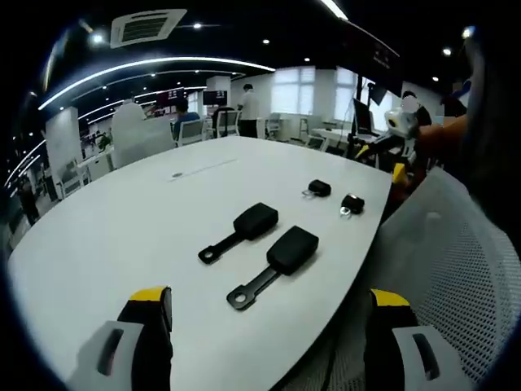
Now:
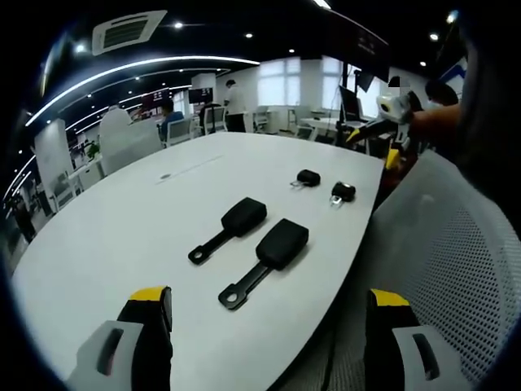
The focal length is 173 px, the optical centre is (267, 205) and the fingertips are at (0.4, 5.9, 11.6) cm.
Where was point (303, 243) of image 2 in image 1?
[312, 251]
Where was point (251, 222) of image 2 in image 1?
[262, 227]
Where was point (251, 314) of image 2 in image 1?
[259, 316]
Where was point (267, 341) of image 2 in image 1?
[273, 343]
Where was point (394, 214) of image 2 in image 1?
[400, 229]
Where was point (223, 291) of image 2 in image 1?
[232, 291]
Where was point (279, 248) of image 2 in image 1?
[289, 254]
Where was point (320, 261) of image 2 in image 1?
[327, 269]
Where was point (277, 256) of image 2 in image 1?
[286, 261]
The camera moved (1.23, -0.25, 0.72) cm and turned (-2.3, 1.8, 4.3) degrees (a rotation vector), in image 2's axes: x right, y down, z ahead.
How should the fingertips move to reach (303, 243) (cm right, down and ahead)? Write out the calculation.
Same point in image 1: (312, 251)
Lens distortion: small
Without the rotation = (312, 251) rotated by (2.3, -1.8, -4.3) degrees = (309, 240)
Parallax in x = 309 - 303 = 6 px, too small to triangulate
Depth by eye ~ 25.1 cm
Right of the camera ~ 5.4 cm
Down from the camera ~ 5.7 cm
From the fingertips = (right, down, depth) - fingertips = (5.4, 5.7, 25.1) - (0.4, 5.9, 11.6) = (5.0, -0.2, 13.5) cm
Between the fingers? no
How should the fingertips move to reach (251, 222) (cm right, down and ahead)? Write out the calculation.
Same point in image 1: (262, 227)
Lens distortion: small
Without the rotation = (262, 227) rotated by (2.3, -1.8, -4.3) degrees = (258, 221)
Parallax in x = 258 - 251 = 7 px, too small to triangulate
Depth by eye ~ 29.5 cm
Right of the camera = (x - centre x) * depth / focal length = (251 - 267) * 29.5 / 173 = -2.7 cm
Down from the camera = (y - centre y) * depth / focal length = (222 - 205) * 29.5 / 173 = 2.9 cm
From the fingertips = (right, down, depth) - fingertips = (-2.7, 2.9, 29.5) - (0.4, 5.9, 11.6) = (-3.1, -3.0, 17.9) cm
Between the fingers? no
